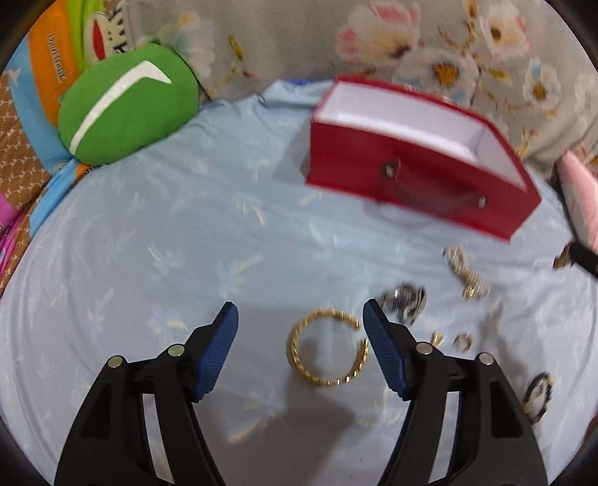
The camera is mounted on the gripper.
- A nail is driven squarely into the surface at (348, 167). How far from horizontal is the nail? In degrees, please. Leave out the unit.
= 2
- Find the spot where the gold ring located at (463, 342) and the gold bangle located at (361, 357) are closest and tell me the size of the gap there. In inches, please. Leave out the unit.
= 3
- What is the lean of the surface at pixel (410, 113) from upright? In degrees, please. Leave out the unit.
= 19
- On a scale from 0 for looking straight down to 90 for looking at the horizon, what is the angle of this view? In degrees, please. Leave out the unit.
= 40
